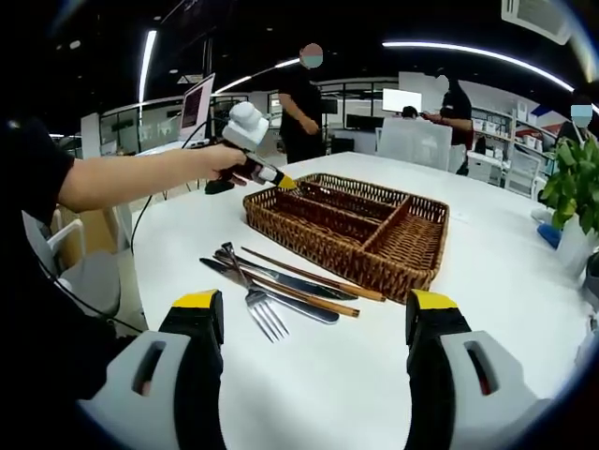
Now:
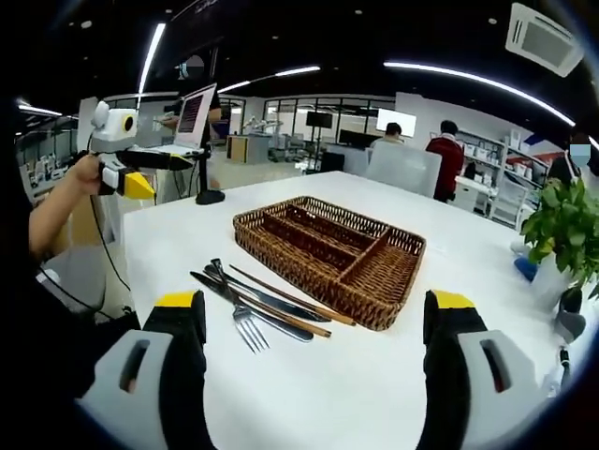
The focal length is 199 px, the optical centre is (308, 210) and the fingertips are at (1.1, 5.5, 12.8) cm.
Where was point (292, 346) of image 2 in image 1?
[315, 329]
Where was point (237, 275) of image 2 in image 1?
[250, 257]
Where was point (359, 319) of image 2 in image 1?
[389, 293]
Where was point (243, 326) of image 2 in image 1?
[258, 311]
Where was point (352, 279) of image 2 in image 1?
[376, 251]
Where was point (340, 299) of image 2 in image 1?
[366, 272]
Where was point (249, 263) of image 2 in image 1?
[263, 244]
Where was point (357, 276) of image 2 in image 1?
[382, 247]
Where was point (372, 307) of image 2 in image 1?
[403, 277]
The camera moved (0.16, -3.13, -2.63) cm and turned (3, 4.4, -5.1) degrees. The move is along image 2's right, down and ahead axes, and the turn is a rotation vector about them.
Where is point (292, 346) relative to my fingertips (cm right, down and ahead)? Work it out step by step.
Same point in image 1: (315, 329)
Lens distortion: too large to triangulate
Depth by eye ≈ 19.9 cm
Right of the camera ≈ -2.0 cm
Down from the camera ≈ 16.4 cm
Offset = (right, down, depth) − fingertips = (-2.0, 16.4, 19.9) − (1.1, 5.5, 12.8) = (-3.1, 10.9, 7.1) cm
Between the fingers? no
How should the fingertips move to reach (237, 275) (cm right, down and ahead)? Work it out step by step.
Same point in image 1: (250, 257)
Lens distortion: too large to triangulate
Depth by eye ≈ 31.2 cm
Right of the camera ≈ -12.3 cm
Down from the camera ≈ 11.0 cm
Offset = (right, down, depth) − fingertips = (-12.3, 11.0, 31.2) − (1.1, 5.5, 12.8) = (-13.4, 5.5, 18.4) cm
Between the fingers? no
